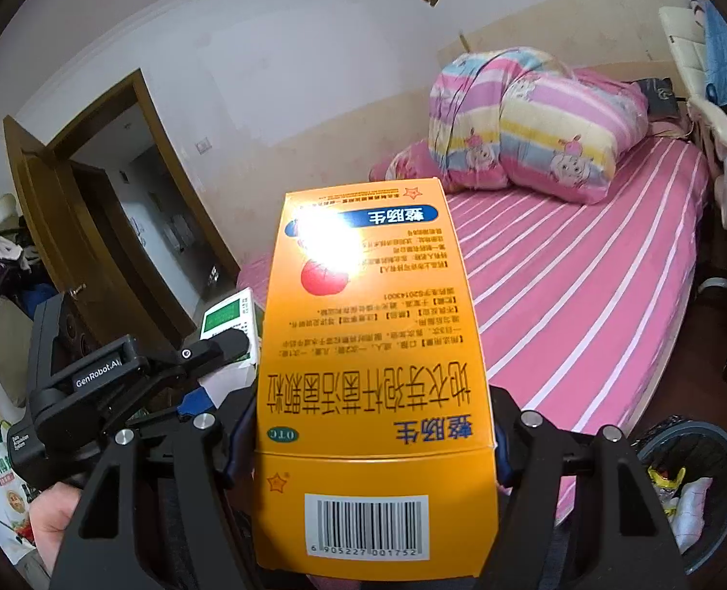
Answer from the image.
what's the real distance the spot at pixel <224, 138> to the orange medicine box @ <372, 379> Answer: 75.4 in.
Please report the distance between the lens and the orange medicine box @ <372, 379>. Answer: 3.3 in.
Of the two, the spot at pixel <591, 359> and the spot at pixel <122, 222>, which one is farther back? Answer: The spot at pixel <122, 222>.
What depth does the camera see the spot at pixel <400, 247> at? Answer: 4.3 in.
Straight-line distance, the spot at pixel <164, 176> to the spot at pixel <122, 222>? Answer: 82.3 in.
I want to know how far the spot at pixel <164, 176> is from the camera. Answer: 144.7 in.
